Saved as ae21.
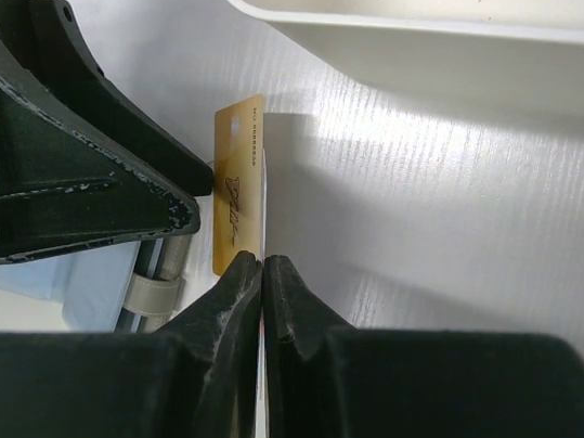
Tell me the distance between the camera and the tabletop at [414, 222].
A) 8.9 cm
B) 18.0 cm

B) 18.0 cm

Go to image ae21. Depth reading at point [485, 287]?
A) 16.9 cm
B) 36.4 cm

A) 16.9 cm

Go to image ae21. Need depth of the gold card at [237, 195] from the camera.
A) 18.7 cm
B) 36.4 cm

A) 18.7 cm

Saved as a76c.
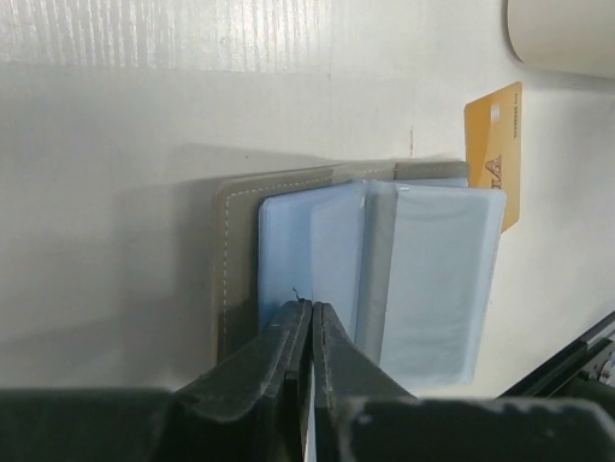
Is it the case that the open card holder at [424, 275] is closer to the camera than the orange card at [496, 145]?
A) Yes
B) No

A) Yes

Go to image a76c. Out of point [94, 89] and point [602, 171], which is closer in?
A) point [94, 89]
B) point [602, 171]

A) point [94, 89]

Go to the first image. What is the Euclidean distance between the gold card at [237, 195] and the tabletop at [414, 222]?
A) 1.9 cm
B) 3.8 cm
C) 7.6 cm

C) 7.6 cm

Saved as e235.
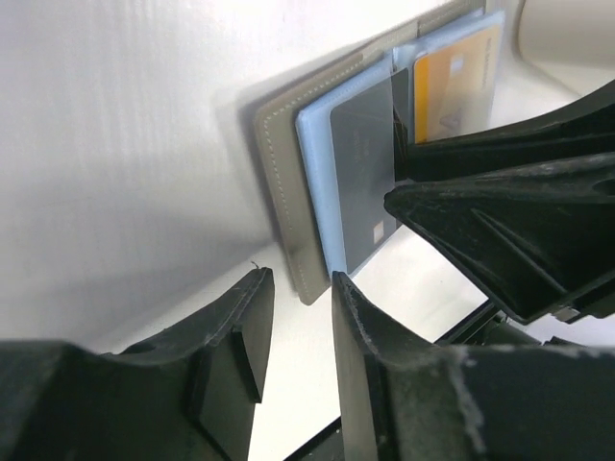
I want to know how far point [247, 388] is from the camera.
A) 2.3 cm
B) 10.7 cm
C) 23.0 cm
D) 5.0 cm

B) 10.7 cm

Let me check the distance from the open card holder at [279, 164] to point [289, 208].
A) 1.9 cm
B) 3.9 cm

A) 1.9 cm

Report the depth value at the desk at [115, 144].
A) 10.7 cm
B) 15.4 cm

A) 10.7 cm

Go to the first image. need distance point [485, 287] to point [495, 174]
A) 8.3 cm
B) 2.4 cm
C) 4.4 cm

C) 4.4 cm

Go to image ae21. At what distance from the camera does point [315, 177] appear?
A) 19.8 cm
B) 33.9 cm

A) 19.8 cm

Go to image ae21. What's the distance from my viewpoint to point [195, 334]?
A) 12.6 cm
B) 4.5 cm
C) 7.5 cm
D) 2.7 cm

C) 7.5 cm

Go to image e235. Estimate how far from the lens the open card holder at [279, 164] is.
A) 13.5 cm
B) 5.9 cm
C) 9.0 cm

A) 13.5 cm

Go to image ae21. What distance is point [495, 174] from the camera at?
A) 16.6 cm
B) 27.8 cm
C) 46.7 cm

A) 16.6 cm

